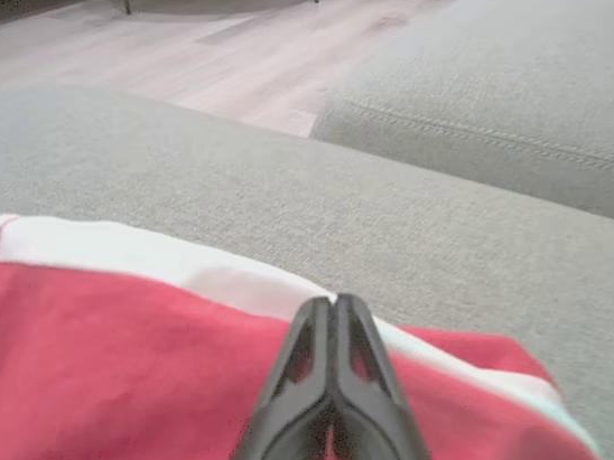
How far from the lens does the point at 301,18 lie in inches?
79.48

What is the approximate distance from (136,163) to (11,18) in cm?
218.9

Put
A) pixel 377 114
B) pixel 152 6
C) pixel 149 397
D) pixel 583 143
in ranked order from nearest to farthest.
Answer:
pixel 149 397, pixel 583 143, pixel 377 114, pixel 152 6

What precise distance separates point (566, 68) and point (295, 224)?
349 mm

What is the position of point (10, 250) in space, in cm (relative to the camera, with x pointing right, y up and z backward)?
(-6.5, -0.5, -12.2)

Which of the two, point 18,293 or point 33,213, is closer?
point 18,293

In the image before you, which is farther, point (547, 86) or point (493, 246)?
point (547, 86)

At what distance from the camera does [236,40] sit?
1804 millimetres

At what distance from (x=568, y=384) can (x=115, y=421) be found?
141 millimetres

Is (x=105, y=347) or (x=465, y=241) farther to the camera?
(x=465, y=241)

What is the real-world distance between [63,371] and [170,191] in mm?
196

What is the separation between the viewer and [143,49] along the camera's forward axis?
1771 millimetres

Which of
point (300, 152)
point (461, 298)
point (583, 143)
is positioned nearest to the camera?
point (461, 298)

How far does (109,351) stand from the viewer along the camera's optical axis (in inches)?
4.11

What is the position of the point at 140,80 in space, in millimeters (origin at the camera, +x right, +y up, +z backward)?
(-450, 405, -1546)

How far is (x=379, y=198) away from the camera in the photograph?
0.950 ft

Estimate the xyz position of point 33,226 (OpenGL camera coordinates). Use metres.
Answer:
(-0.061, 0.001, -0.125)

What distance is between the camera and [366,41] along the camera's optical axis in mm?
1783

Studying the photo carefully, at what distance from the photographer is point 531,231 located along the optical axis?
0.259 meters

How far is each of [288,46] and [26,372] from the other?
174.4 centimetres

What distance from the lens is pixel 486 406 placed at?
9.9cm

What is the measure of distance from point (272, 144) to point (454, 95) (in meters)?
0.201

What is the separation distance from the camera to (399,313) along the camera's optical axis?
0.204 m
